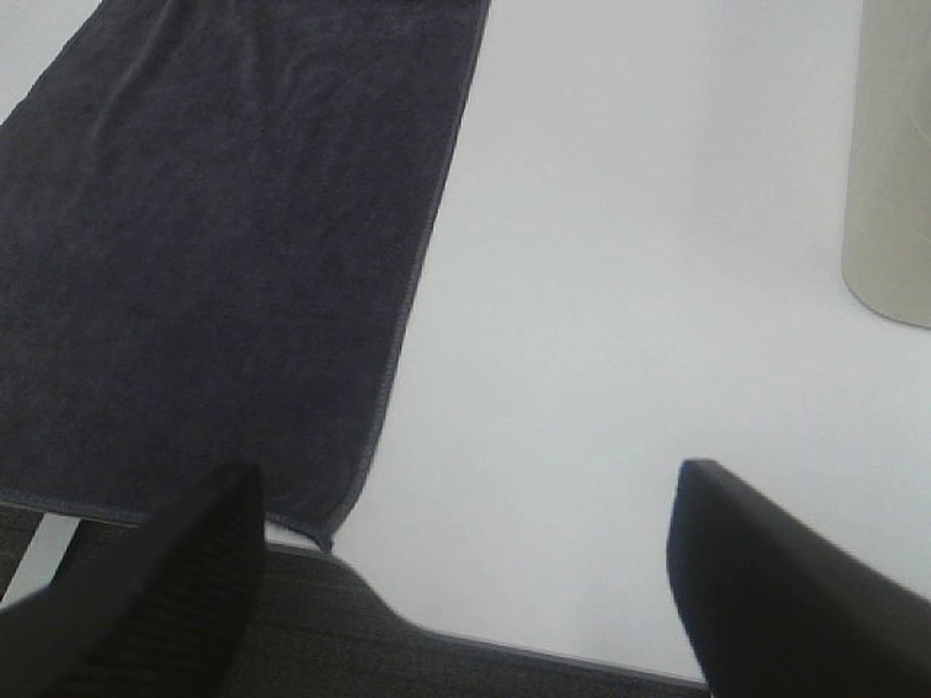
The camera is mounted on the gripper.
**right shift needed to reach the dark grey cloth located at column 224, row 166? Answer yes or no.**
no

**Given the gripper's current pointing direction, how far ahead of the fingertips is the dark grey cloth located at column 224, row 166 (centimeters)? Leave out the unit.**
39.8

